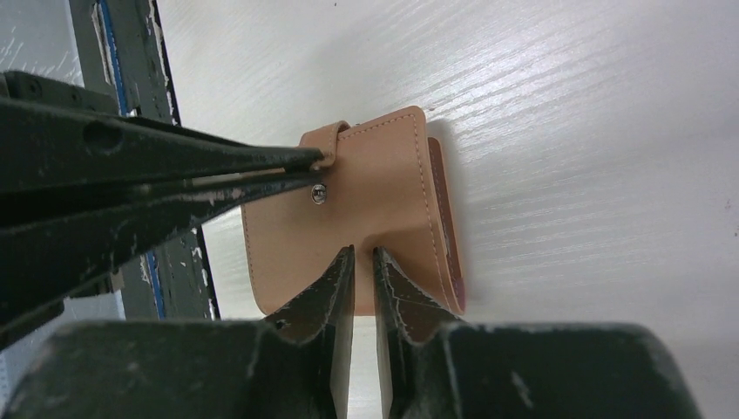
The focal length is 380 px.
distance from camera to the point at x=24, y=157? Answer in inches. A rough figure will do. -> 3 inches or so.
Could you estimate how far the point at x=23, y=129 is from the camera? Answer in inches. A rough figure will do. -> 3 inches.
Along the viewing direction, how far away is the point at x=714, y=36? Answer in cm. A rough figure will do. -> Depth: 11 centimetres.
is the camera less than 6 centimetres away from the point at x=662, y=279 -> No.
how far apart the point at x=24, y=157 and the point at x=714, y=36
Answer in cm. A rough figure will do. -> ~18 centimetres
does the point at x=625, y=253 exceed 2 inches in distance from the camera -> Yes.
